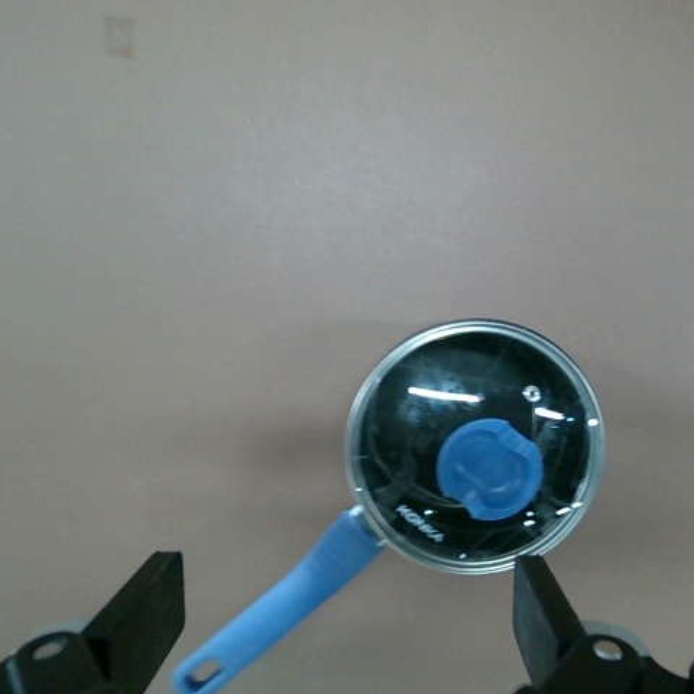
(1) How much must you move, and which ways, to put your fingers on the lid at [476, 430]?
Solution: right 6.2 centimeters, up 0.4 centimeters, forward 16.0 centimeters
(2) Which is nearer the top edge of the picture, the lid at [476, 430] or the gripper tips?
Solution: the lid at [476, 430]
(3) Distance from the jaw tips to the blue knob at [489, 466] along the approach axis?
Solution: 16.5 centimeters
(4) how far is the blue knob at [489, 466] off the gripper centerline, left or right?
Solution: right 7.1 centimeters
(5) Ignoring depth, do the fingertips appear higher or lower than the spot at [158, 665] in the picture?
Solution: higher
